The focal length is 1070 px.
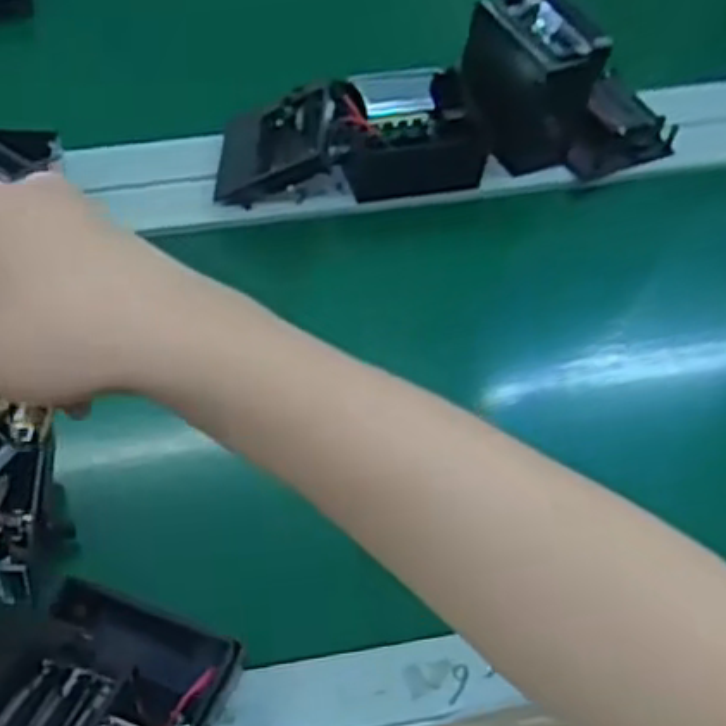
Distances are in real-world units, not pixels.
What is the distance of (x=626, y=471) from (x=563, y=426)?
0.09m

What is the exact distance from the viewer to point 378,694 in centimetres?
50.1

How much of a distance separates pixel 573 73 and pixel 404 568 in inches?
17.04

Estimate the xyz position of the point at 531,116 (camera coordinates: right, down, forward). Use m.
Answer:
(0.102, -0.151, 0.715)

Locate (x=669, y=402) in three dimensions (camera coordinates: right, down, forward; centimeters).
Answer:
(32.6, 4.8, 121.3)

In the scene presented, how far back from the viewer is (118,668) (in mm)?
432

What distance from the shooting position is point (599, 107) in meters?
0.77

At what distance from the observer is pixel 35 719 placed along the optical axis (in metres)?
0.42

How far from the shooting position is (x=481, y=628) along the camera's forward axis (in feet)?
1.19

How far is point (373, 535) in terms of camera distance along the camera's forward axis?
1.219 ft

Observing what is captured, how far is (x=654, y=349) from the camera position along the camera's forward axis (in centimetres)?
119.9

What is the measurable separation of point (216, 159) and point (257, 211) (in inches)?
2.11

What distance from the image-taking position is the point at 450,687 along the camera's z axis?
50.1cm

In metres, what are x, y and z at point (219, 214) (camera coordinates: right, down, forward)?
(-0.093, -0.093, 0.693)

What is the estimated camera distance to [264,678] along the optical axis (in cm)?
49.2
